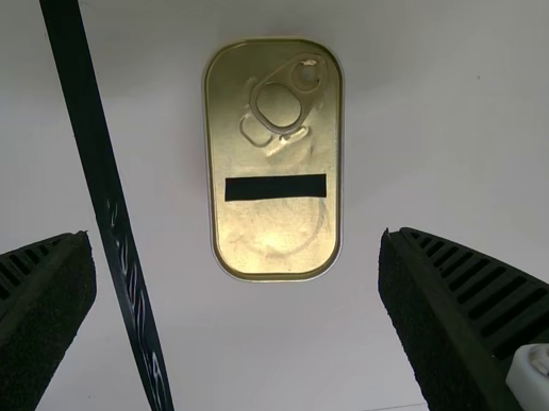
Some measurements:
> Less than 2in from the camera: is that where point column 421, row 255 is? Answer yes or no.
No.
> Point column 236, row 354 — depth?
Around 25.0cm.
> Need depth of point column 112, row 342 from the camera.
Around 24.7cm.
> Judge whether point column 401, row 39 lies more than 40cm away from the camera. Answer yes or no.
No.
